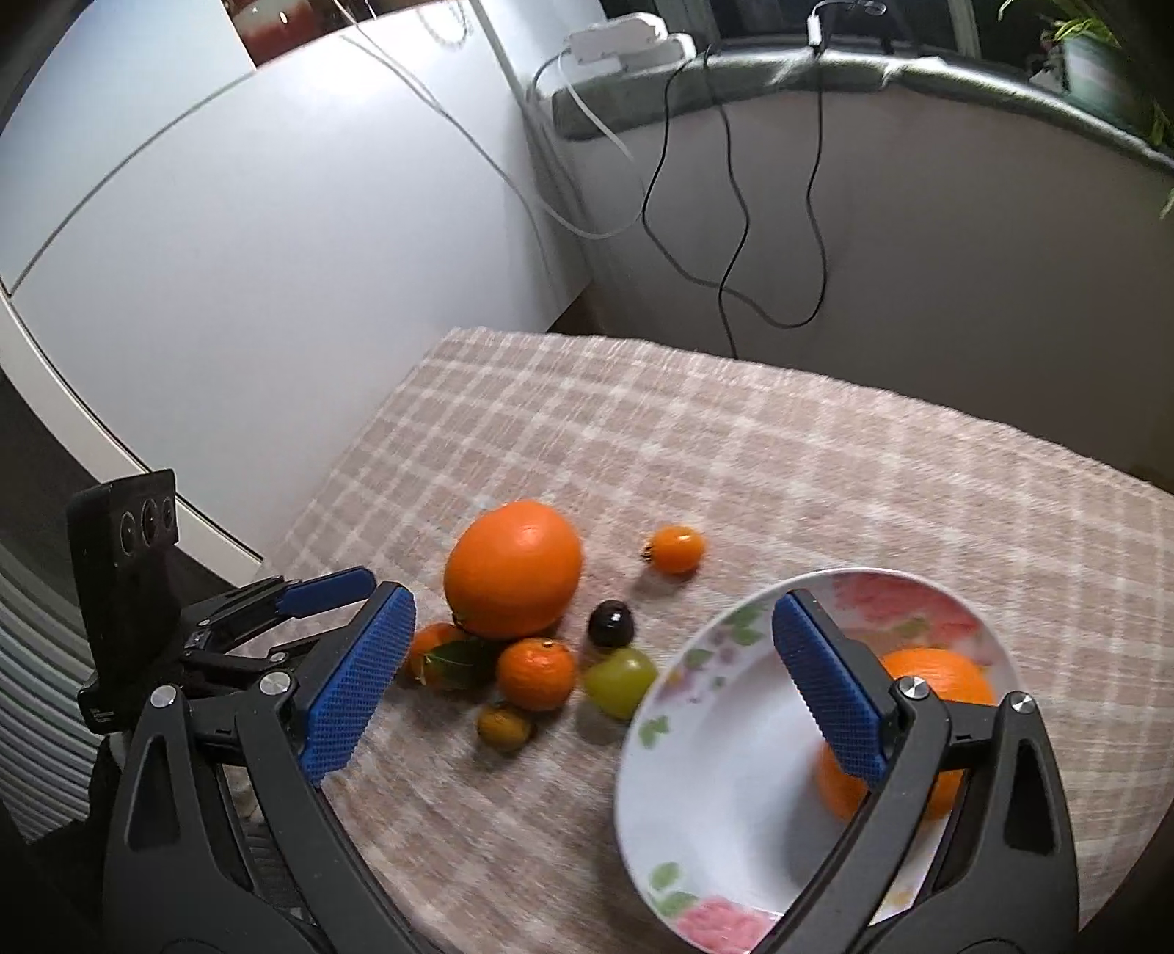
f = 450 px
I'd like to know the width of the kumquat. Width-wise, the kumquat comes in at 2.9 centimeters.
How far is the big orange @ (512, 569) located from the kumquat @ (673, 549)? The segment joining the big orange and the kumquat has a length of 8.2 centimeters.
Tell me the distance between the green grape @ (621, 681) and the flowered white plate @ (705, 778). The vector from the green grape to the flowered white plate has a length of 6.1 centimeters.
Which object has the greater depth, the flowered white plate or the kumquat? Of the flowered white plate and the kumquat, the camera is farther from the kumquat.
